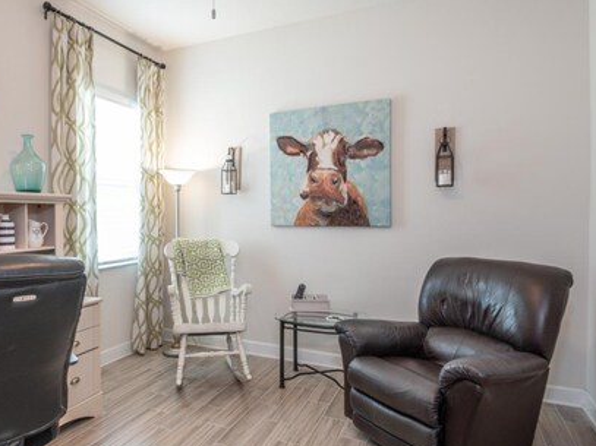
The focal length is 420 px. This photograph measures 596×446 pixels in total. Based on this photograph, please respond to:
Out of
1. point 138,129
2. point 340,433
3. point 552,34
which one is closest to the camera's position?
point 340,433

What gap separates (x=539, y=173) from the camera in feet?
9.98

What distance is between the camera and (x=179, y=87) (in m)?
3.94

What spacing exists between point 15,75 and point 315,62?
2251 millimetres

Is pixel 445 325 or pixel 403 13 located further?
pixel 403 13

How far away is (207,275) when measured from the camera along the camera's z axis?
3.37 metres

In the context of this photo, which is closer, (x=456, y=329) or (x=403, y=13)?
(x=456, y=329)

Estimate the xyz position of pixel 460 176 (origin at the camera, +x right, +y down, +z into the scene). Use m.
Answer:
(1.12, -0.33, 3.19)

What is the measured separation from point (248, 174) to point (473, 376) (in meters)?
2.43

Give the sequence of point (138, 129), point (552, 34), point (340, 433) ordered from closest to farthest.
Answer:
point (340, 433) → point (552, 34) → point (138, 129)

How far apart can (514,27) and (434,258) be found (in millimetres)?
1654

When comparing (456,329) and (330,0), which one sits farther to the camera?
(330,0)

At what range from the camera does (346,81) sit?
3.44 meters

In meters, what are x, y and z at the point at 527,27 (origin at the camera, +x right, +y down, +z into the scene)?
(1.49, -1.30, 3.05)

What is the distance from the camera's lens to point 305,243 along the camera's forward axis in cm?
357

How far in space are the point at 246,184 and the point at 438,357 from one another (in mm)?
2066

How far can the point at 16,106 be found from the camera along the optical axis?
258cm

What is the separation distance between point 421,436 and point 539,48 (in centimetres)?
256

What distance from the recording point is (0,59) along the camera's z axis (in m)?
2.47

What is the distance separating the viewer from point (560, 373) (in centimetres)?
306

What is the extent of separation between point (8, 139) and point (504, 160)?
3339mm

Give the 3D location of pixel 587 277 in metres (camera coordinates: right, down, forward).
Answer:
(1.82, 0.35, 2.99)

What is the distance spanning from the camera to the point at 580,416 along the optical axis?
113 inches
